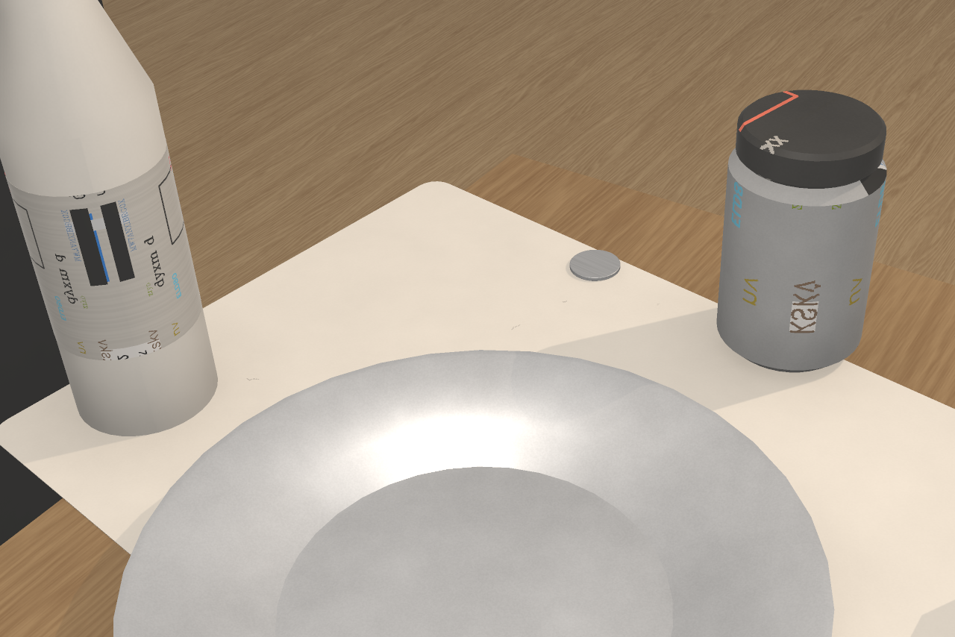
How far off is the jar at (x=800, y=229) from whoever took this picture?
49.7 cm
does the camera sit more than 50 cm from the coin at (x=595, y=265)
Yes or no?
Yes
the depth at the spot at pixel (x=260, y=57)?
245.5 cm
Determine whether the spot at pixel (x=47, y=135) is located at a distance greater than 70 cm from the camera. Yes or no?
No
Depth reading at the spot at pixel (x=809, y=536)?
44.0 cm
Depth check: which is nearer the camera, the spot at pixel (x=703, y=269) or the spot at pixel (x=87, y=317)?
The spot at pixel (x=87, y=317)
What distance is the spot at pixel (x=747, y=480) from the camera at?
46.8 cm
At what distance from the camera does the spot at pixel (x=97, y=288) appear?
49.0 cm
